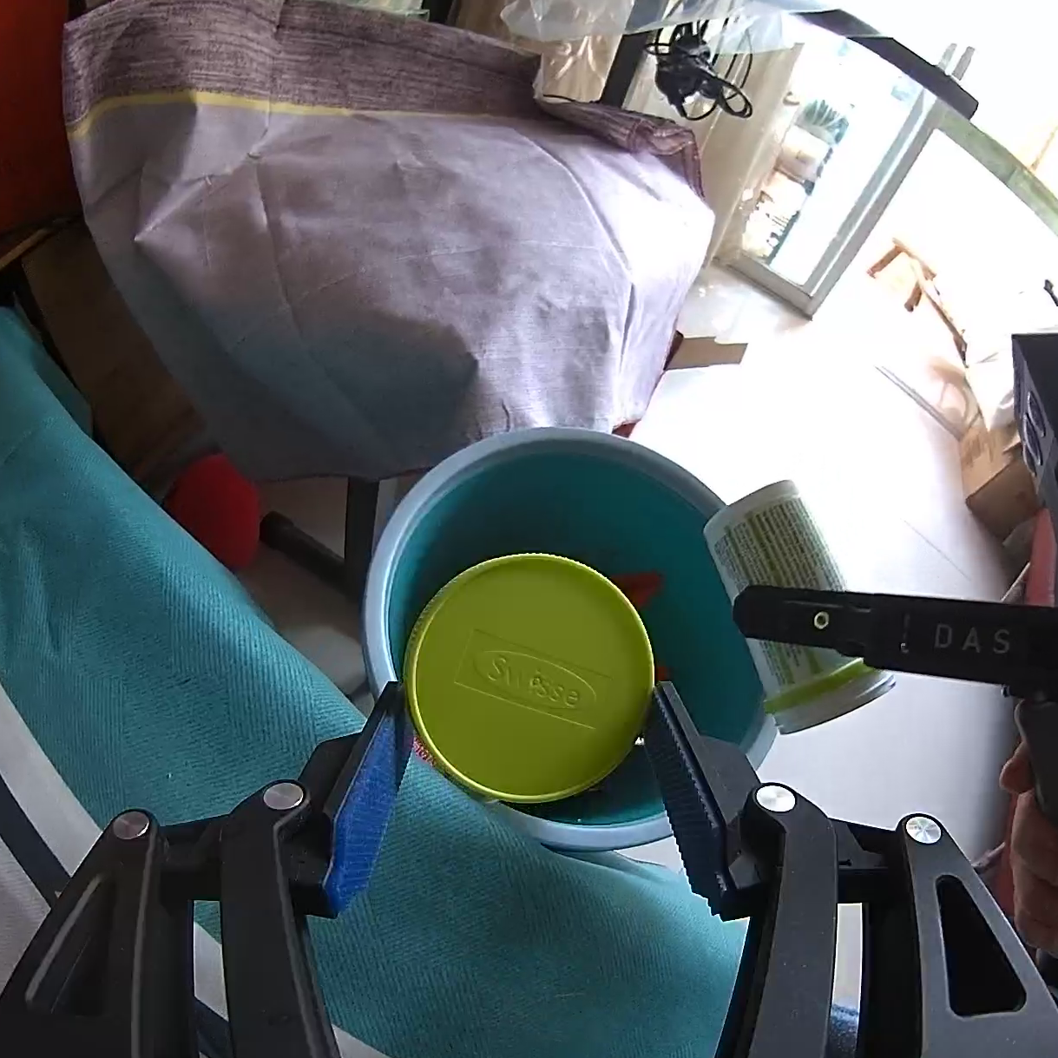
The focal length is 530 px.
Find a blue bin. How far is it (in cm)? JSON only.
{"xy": [595, 499], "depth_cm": 35.5}
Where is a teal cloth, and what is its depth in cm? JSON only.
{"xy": [548, 985], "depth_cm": 14.0}
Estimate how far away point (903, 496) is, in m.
1.071
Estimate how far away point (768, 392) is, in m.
1.113
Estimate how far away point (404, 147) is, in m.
0.333
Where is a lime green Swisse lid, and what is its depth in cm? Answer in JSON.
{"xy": [529, 660], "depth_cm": 11.0}
